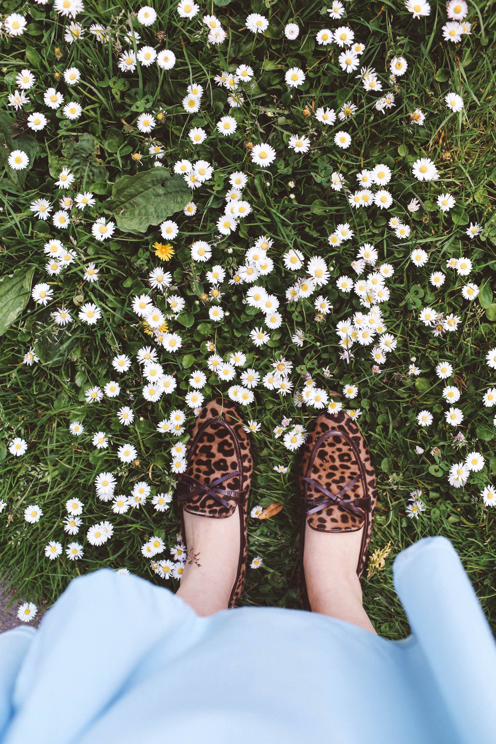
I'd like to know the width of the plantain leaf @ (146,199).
That'd be about 0.063 m.
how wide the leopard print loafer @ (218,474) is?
0.091 m wide.
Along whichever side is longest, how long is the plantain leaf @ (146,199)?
Around 0.099 m, longest side.
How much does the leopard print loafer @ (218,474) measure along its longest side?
Around 0.258 m long.
